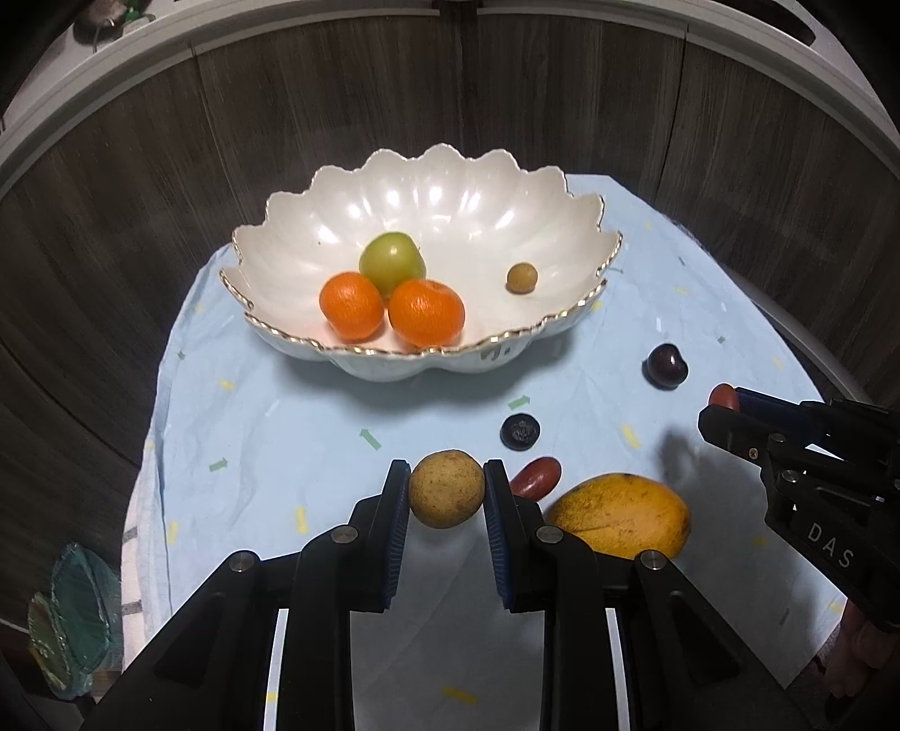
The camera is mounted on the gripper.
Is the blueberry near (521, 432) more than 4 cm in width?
nope
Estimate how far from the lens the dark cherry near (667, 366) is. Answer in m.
Around 0.190 m.
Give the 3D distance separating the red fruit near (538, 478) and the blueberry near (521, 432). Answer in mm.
Estimated: 30 mm.
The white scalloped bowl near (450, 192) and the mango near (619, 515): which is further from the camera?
It's the white scalloped bowl.
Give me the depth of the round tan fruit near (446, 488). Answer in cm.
I'd estimate 10.3 cm.
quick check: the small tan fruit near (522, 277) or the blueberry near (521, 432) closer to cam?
I'd say the blueberry.
